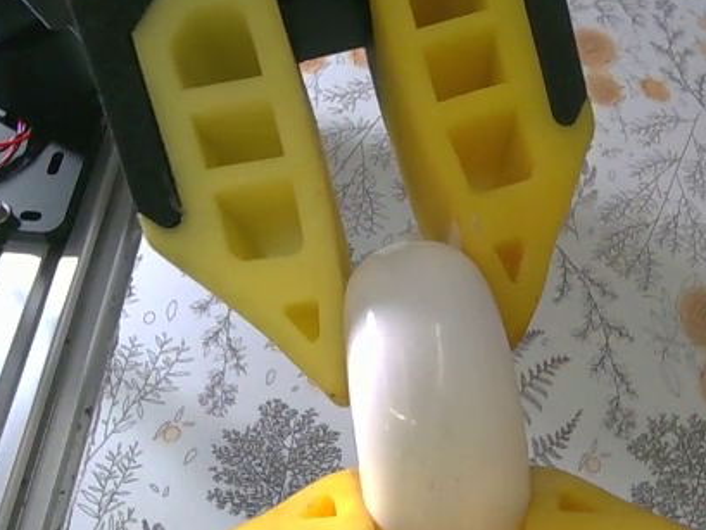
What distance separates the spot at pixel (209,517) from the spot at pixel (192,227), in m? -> 0.252
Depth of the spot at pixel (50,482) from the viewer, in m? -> 0.320
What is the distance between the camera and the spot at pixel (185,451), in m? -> 0.326
